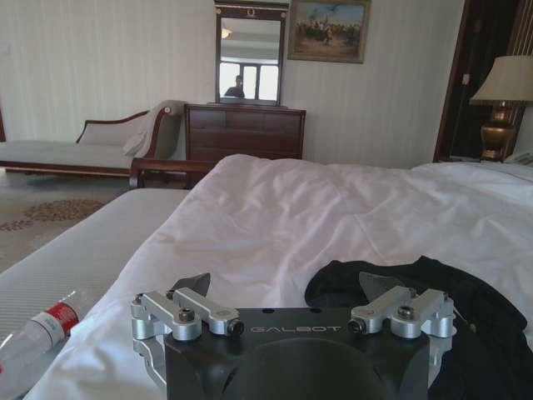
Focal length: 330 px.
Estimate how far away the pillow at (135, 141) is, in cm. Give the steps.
Real size: about 27.8 cm
Opposite edges: (124, 154), (144, 132)
Size in the image = sqrt((144 - 124)^2 + (154 - 132)^2) = 30 px
Depth = focal length * real size / size in the image = 330 * 27.8 / 30 = 305.8 cm
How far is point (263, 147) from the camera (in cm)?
319.7
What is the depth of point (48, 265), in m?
0.913
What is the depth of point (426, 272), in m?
0.576
